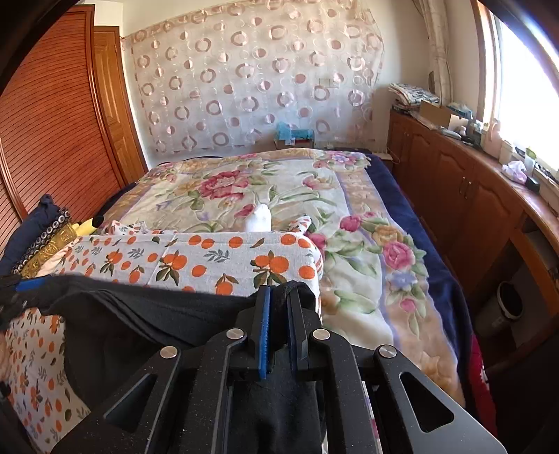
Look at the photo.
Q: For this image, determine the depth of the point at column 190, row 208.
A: 88.2 cm, roughly.
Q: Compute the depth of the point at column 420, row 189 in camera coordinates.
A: Maybe 133.1 cm.
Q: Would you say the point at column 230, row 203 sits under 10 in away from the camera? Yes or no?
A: no
